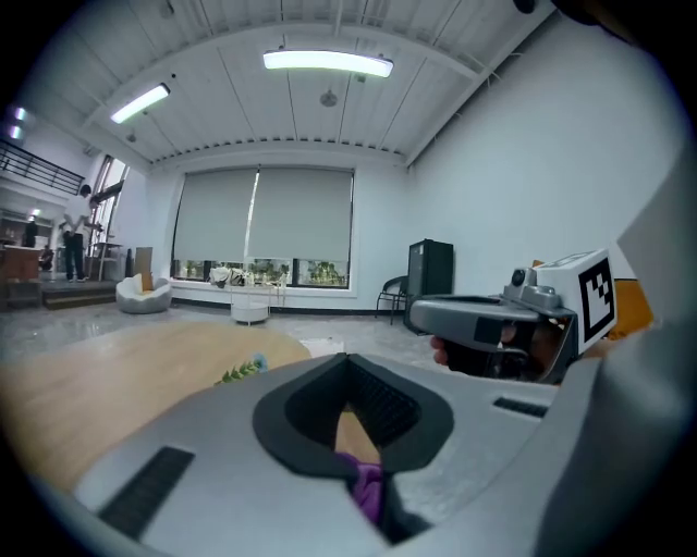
Tell me how much more distant the sprig at pixel (241, 371) is than the spot at pixel (456, 329). Use meters.
0.09 m

Camera-to-spot at pixel (280, 190) range? Use meters.
2.56 m

whats closer to the camera the spot at pixel (435, 177) or the spot at pixel (325, 335)
The spot at pixel (325, 335)

